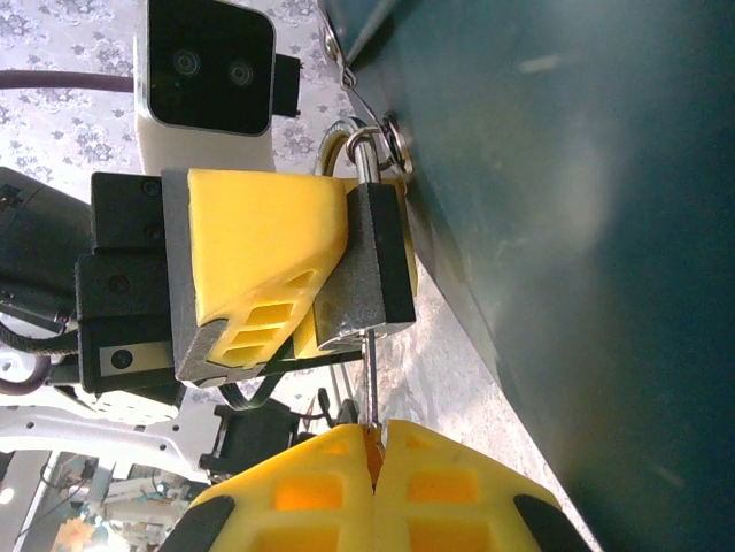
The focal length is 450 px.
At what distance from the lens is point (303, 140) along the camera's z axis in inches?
26.09

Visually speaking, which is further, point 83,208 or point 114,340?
point 83,208

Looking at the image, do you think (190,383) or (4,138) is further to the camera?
(4,138)

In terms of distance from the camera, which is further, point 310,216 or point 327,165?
point 327,165

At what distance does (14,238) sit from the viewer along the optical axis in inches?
7.08

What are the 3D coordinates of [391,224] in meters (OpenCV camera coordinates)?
(0.004, -0.010, 0.087)

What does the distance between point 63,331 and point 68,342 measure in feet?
0.057

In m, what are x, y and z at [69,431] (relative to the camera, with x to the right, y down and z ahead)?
(-0.254, 0.131, 0.376)

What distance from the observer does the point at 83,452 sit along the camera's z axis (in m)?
0.382

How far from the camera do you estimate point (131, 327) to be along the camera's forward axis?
142 mm

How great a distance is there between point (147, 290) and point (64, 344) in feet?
0.381

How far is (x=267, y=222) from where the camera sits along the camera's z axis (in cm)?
9.0

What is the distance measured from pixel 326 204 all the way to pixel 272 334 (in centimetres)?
4.2

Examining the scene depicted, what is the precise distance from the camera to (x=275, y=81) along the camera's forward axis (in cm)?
16.8

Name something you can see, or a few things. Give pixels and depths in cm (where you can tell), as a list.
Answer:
- padlock (373,260): 8.5 cm
- key (369,378)
- blue box (575,230)

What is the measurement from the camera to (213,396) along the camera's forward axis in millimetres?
431

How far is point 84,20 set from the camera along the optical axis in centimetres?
57.7

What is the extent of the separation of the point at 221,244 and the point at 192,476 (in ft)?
1.231
